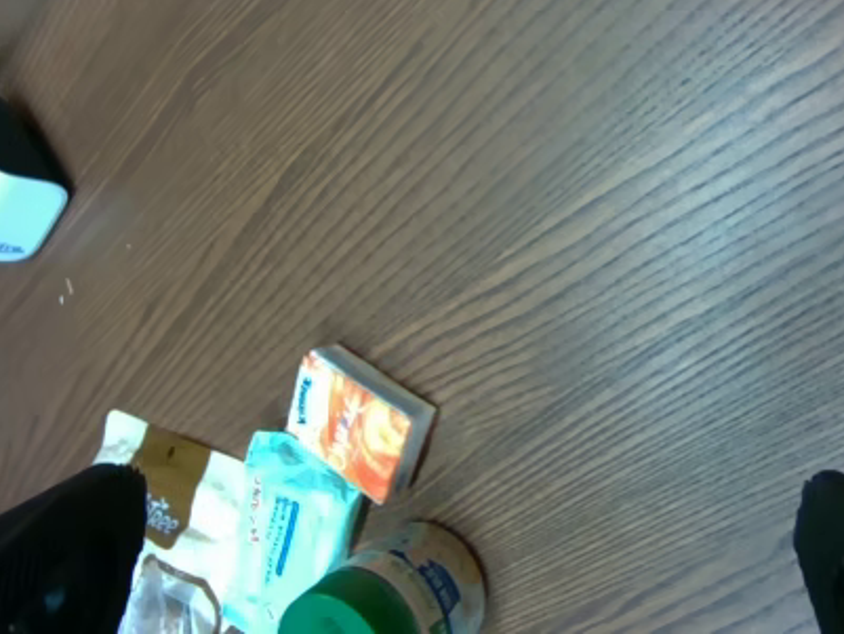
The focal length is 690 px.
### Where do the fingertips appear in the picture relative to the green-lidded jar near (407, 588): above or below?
above

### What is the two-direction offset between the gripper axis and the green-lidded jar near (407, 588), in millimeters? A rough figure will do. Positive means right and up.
-31, -197

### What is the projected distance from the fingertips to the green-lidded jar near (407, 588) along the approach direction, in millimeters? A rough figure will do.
146

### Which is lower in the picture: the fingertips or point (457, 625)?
point (457, 625)

